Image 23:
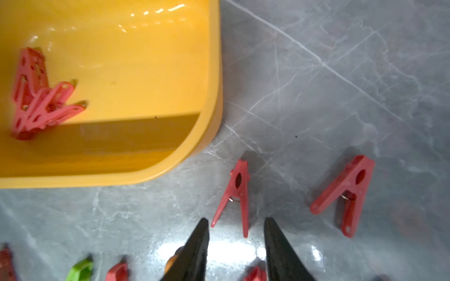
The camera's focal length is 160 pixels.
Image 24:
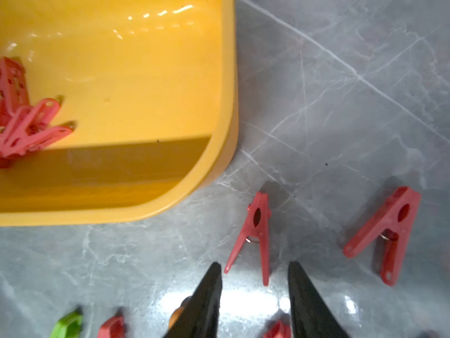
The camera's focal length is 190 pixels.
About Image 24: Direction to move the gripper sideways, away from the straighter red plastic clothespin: right.
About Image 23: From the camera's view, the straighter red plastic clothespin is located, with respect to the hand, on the left.
